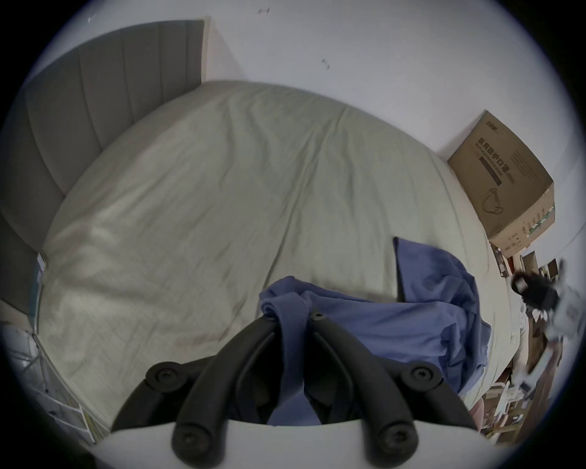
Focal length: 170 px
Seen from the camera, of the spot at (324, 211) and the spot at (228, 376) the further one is the spot at (324, 211).
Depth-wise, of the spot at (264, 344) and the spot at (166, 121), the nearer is the spot at (264, 344).
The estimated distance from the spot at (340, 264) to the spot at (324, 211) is 8.7 cm.
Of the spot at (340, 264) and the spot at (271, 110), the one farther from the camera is the spot at (271, 110).
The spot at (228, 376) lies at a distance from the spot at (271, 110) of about 55.6 cm.
